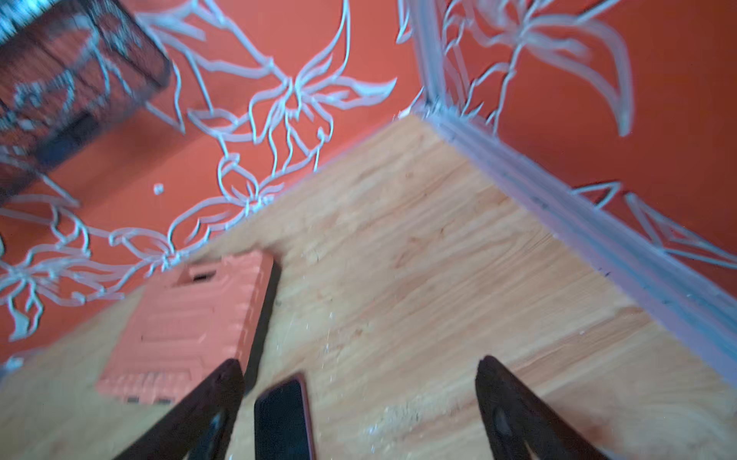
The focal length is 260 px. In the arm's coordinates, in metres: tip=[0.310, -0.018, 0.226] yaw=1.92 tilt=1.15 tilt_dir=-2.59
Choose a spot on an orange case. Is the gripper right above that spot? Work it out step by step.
Orange case: at (193, 323)
Spot straight below the gripper: (450, 409)
Gap right in the image ≈ -0.333 m
Gap up in the image ≈ 0.096 m
Image right, in the arm's axes = (cos(yaw), sin(yaw)) = (cos(1.92), sin(1.92)) = (-0.342, 0.940)
Image up, in the arm's axes = (-sin(yaw), cos(yaw)) = (-0.940, -0.342)
Move = gap right · image right + gap up · image up = -0.333 · (-0.342, 0.940) + 0.096 · (-0.940, -0.342) = (0.024, -0.346) m
Goal = tip + move = (0.310, -0.018) + (0.024, -0.346) = (0.334, -0.364) m
Length of the move = √(0.024² + (-0.346)²) = 0.347 m
Lined up (within 0.02 m)? 0.347 ≥ 0.02, so no
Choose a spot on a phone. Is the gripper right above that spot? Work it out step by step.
Phone: at (282, 428)
Spot straight below the gripper: (450, 409)
Gap right in the image ≈ -0.192 m
Gap up in the image ≈ -0.016 m
Image right, in the arm's axes = (cos(yaw), sin(yaw)) = (cos(1.92), sin(1.92)) = (-0.342, 0.940)
Image up, in the arm's axes = (-sin(yaw), cos(yaw)) = (-0.940, -0.342)
Move = gap right · image right + gap up · image up = -0.192 · (-0.342, 0.940) + (-0.016) · (-0.940, -0.342) = (0.081, -0.175) m
Goal = tip + move = (0.310, -0.018) + (0.081, -0.175) = (0.391, -0.193) m
Length of the move = √(0.081² + (-0.175)²) = 0.193 m
Lined up (within 0.02 m)? 0.193 ≥ 0.02, so no
